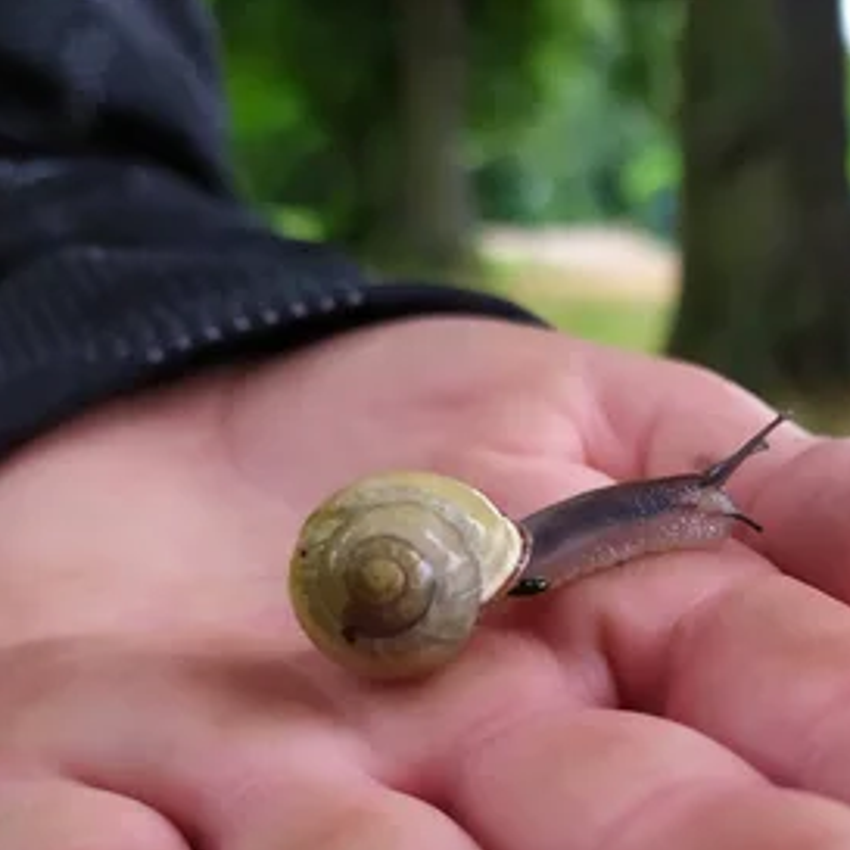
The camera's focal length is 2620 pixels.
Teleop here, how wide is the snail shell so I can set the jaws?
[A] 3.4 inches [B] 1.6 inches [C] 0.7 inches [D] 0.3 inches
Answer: C
